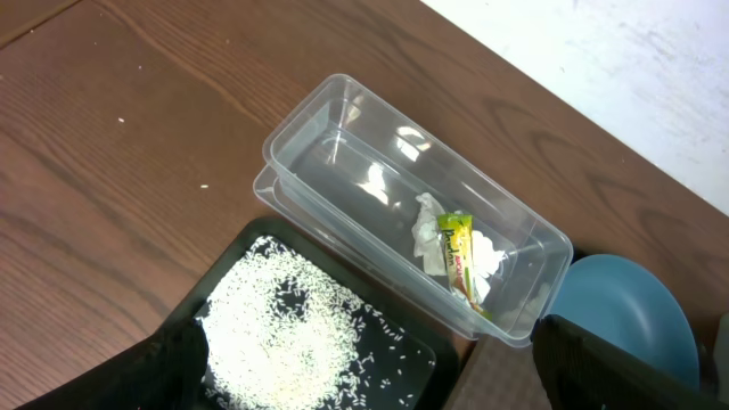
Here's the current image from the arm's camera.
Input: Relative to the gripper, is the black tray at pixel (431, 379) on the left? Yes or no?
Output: No.
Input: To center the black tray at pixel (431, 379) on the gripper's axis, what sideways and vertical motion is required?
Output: 7.2 cm to the right, 28.2 cm down.
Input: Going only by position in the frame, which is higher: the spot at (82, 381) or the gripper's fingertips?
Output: The gripper's fingertips.
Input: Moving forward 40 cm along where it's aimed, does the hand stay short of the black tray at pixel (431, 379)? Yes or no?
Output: No.
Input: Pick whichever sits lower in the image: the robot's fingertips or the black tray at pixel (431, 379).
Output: The black tray at pixel (431, 379).
